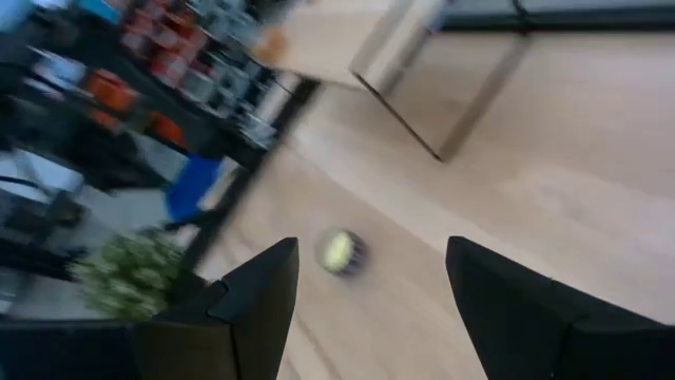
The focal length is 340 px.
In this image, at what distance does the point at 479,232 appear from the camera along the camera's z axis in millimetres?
367

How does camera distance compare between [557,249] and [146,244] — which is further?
[146,244]

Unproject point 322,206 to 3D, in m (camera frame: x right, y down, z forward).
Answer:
(-0.028, 0.023, 0.565)

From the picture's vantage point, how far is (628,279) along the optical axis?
26.8 centimetres

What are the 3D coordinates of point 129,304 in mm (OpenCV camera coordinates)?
(-341, 182, 548)

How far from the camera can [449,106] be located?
0.476m

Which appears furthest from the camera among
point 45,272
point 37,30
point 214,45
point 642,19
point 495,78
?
point 214,45

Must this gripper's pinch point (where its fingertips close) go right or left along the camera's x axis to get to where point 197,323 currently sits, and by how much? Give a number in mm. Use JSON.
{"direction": "left", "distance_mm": 34}

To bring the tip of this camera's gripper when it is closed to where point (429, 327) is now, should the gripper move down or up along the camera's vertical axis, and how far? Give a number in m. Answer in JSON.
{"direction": "down", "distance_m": 0.124}

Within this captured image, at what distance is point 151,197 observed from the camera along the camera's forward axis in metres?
3.871

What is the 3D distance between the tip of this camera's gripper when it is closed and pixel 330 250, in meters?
0.362

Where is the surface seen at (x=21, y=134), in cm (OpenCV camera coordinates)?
(-35.5, -6.4, 37.6)

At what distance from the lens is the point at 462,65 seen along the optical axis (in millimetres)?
493

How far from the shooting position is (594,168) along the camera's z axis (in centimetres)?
32.0

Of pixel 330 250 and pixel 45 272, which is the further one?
pixel 45 272

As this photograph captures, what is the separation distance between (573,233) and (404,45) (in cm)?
24.0

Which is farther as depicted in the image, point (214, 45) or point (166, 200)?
point (166, 200)

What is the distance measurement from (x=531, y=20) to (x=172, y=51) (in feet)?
7.057

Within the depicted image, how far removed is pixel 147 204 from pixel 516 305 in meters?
4.387

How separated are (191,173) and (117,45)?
2133 millimetres

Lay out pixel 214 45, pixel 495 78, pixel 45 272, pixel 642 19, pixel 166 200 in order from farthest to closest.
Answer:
pixel 166 200
pixel 214 45
pixel 45 272
pixel 495 78
pixel 642 19

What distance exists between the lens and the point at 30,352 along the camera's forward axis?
0.035 meters

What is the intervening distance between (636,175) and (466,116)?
0.198 m

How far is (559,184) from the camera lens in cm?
33.4

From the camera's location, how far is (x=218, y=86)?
7.311 feet

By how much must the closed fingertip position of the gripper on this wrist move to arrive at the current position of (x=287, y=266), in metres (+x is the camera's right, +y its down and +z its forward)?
(-0.024, 0.001, -0.020)

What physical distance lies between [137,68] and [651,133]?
748 millimetres
